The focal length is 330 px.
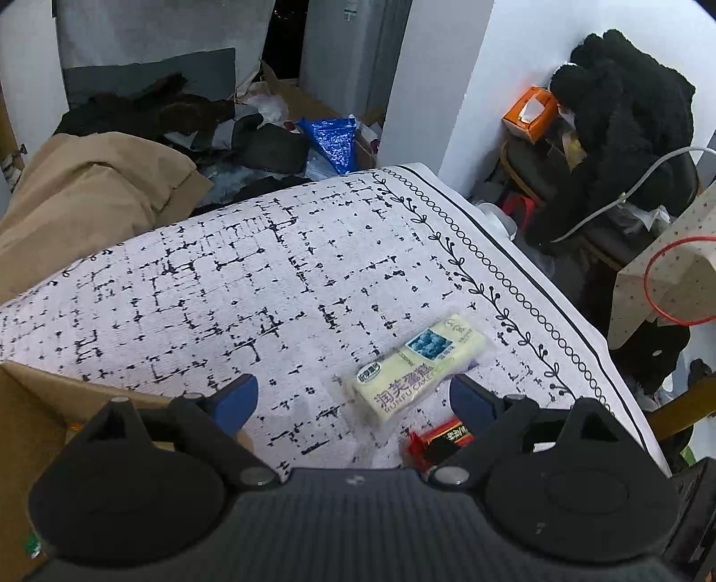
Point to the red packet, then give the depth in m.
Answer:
[442, 440], 0.212 m

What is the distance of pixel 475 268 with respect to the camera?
0.331m

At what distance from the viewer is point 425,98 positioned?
0.678m

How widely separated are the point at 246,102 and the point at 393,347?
5.239 ft

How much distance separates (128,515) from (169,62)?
5.954 ft

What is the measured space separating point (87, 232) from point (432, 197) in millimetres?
491

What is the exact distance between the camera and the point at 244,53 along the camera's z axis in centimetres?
131.3

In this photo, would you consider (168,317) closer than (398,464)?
No

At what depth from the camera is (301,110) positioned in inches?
51.41

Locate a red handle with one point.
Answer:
(662,278)

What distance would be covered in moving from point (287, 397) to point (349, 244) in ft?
0.525

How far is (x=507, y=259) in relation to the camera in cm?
34.0

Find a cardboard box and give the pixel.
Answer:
[40,403]

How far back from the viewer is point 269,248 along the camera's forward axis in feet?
1.013

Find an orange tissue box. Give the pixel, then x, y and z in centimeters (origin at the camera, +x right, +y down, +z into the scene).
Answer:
(530, 112), at (43.5, -45.7, 64.3)

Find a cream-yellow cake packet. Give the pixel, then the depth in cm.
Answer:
(418, 366), 23.1 cm

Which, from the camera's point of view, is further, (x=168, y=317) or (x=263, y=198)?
(x=263, y=198)

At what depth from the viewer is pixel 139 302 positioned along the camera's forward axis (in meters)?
0.254

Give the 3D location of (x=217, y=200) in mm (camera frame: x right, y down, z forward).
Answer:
(-428, -303, 955)

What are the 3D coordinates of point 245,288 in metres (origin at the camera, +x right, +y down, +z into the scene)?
(-0.095, -0.008, 0.284)

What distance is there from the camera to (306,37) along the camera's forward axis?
3.605 ft

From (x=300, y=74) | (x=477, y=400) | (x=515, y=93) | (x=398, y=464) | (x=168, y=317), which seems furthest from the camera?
(x=300, y=74)

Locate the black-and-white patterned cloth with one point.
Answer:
(223,286)
